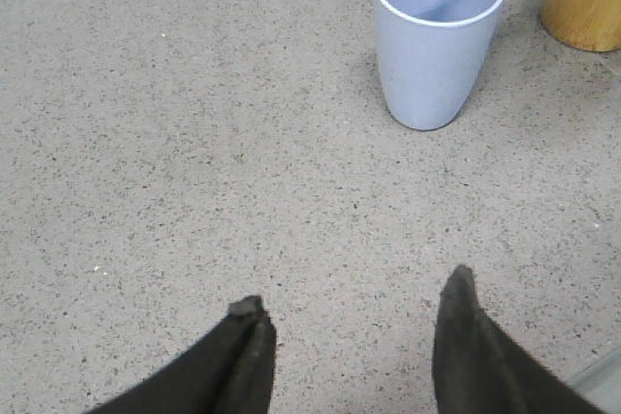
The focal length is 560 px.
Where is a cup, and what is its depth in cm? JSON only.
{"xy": [436, 7], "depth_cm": 38.2}
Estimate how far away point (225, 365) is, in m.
0.09
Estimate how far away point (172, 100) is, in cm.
42.4
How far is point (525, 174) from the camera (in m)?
0.38
